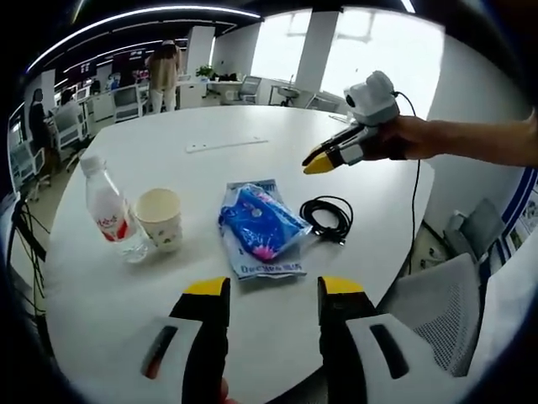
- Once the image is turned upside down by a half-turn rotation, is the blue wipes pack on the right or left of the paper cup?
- Left
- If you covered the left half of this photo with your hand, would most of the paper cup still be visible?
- No
